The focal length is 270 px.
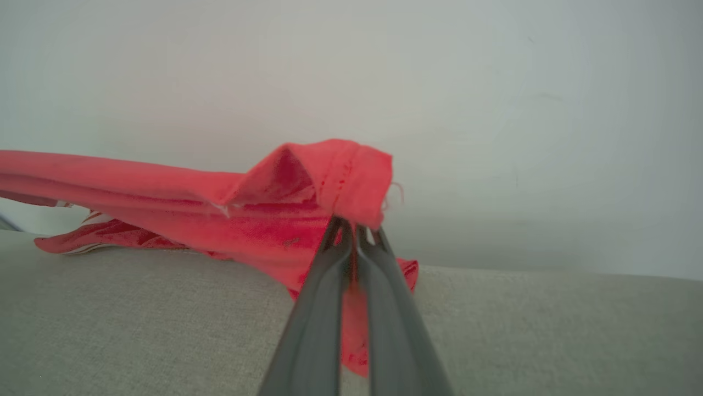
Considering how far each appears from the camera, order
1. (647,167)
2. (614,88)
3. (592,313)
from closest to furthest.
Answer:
(592,313) → (614,88) → (647,167)

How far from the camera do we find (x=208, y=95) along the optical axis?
0.286m

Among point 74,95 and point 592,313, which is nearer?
point 592,313

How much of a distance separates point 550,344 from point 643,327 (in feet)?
0.237

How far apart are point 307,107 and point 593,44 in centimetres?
26.0

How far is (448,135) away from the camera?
0.284 meters

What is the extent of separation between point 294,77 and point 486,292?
0.848ft

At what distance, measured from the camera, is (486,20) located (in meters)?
0.213

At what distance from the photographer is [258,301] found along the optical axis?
0.214 m

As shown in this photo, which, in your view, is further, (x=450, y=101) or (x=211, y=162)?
(x=211, y=162)

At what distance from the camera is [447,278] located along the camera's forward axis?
229 mm

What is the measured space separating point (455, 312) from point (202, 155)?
1.098 feet

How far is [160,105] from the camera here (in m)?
0.301

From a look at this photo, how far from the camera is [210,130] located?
1.035ft

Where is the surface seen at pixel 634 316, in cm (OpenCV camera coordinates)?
(20.3, 8.6, 17.8)

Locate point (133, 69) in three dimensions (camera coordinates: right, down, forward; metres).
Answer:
(-0.229, -0.134, 0.275)

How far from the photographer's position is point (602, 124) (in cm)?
25.5

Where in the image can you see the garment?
(258, 220)
